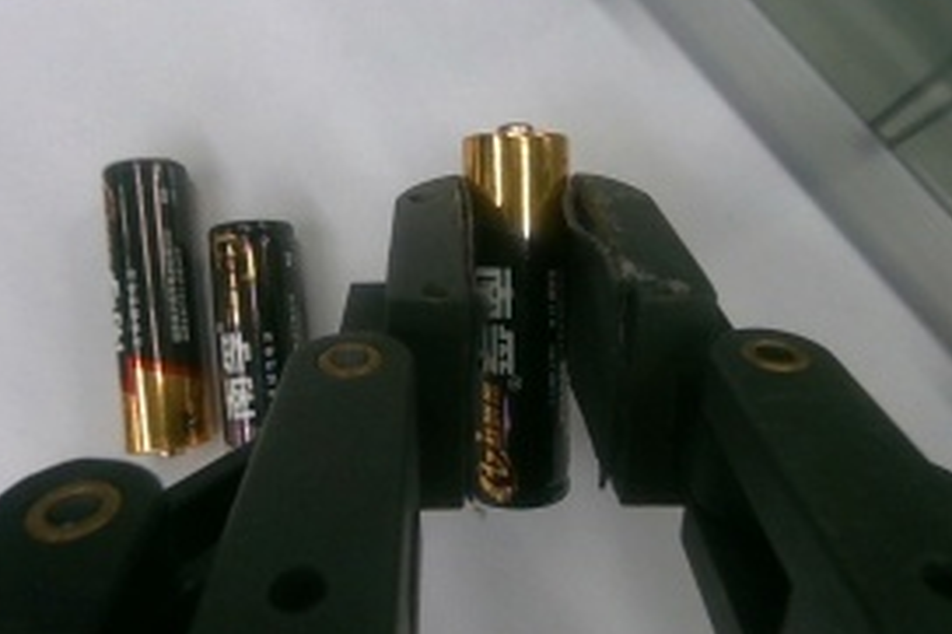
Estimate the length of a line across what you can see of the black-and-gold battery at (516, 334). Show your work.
Real size ≈ 4.8 cm
Opposite edges: (516, 127), (516, 506)
Apparent size = 506 − 127 = 379 px
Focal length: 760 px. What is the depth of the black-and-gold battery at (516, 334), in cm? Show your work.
Distance from the camera = focal length × real size / apparent size = 760 × 4.8 / 379 = 9.6 cm
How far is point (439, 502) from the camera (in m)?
0.077
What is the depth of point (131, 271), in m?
0.125
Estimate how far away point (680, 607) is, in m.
0.119
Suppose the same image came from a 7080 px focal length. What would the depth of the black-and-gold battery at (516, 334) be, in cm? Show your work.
Distance from the camera = focal length × real size / apparent size = 7080 × 4.8 / 379 = 89.7 cm
